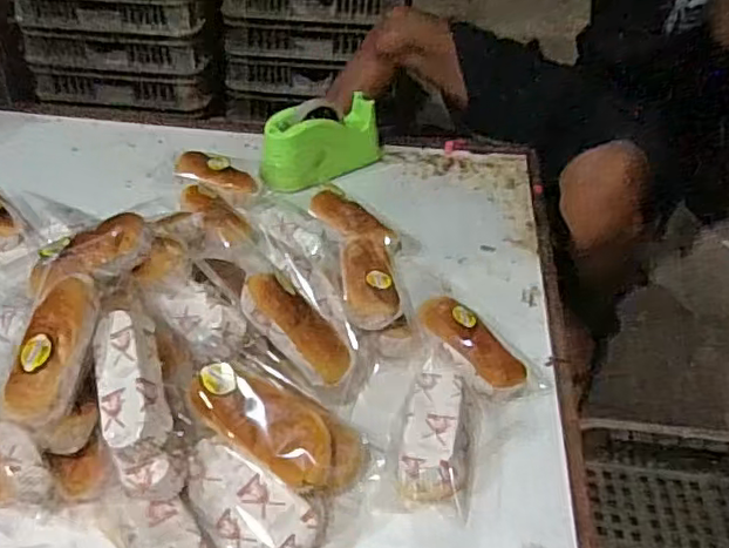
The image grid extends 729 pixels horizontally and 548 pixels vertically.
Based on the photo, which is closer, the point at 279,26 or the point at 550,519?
the point at 550,519

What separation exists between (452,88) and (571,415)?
702 millimetres

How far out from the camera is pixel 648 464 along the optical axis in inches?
40.46

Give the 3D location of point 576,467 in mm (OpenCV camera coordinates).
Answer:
(206, 191, 729)

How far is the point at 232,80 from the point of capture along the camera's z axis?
1.463 meters

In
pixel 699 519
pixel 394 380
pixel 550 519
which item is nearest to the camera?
pixel 550 519

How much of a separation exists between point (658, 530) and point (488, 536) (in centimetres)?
43.0

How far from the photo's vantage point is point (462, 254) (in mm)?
975

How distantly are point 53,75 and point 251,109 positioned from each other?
43.5 cm

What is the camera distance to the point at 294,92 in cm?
151.5

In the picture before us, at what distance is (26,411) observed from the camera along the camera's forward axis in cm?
60.7

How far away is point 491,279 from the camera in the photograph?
940mm

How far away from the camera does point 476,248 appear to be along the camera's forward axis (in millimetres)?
989

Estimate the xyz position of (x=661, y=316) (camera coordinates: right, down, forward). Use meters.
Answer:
(0.482, 0.068, 1.222)

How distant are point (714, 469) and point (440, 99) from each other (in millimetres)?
718

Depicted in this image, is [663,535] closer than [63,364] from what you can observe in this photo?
No

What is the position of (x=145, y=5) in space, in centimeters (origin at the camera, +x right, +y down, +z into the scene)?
(-43.2, -53.0, 131.7)

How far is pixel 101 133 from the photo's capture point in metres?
1.169

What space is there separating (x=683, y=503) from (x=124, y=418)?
0.777m

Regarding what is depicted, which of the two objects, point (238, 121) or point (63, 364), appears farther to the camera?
point (238, 121)

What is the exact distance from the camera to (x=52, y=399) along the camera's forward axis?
59.4cm

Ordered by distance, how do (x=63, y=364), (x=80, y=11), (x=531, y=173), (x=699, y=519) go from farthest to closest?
(x=80, y=11), (x=531, y=173), (x=699, y=519), (x=63, y=364)

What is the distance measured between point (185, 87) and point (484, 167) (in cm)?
67.4
